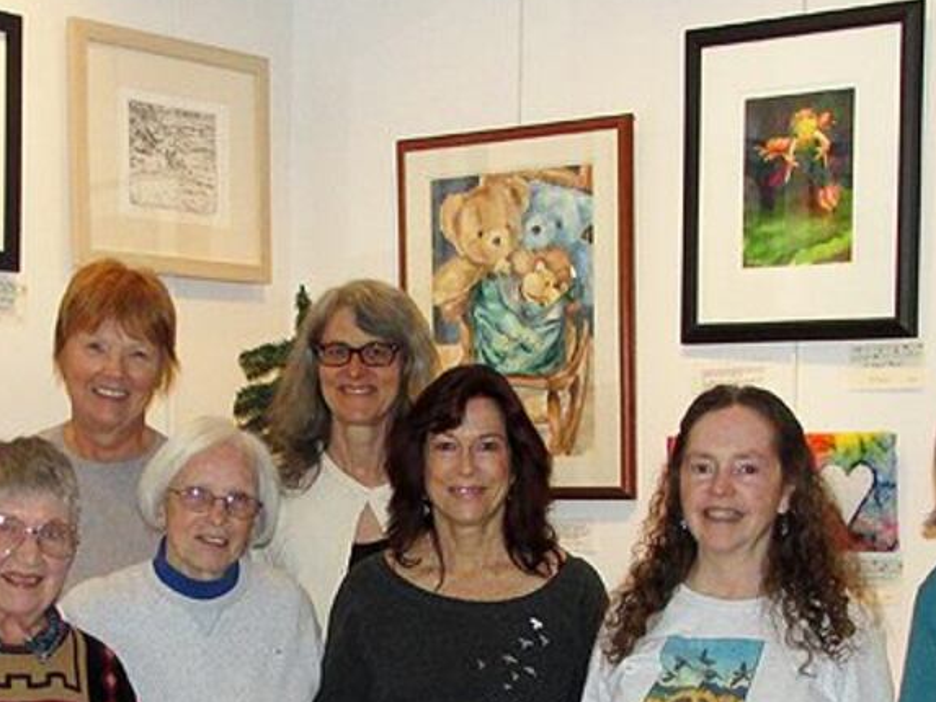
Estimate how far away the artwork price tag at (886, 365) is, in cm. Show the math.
Edge pixels: (847, 368), (925, 364)
True size ≈ 15.5 cm
Apparent size = √((925 - 847)² + (368 - 364)²) = 78 px
Focal length ≈ 1960 px
Depth = focal length × true size / apparent size = 1960 × 15.5 / 78 = 389.5 cm
